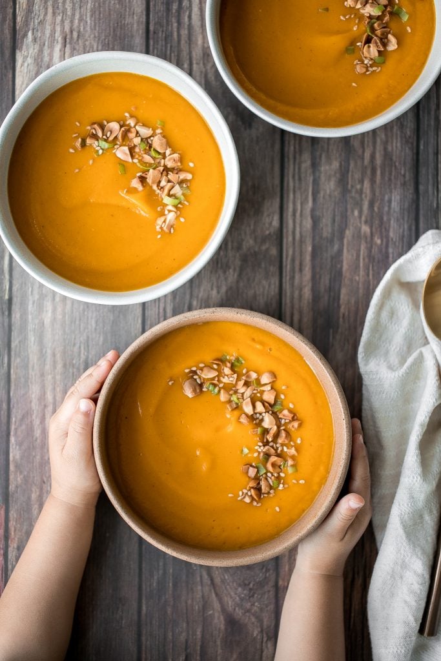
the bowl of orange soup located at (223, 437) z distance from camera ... 62.3 cm
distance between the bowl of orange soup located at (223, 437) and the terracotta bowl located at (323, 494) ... 7.7 cm
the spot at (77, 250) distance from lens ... 61.6 cm
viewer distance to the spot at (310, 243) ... 66.7 cm
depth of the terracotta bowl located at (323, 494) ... 61.1 cm
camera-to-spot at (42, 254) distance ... 61.9 cm
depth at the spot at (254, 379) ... 62.1 cm
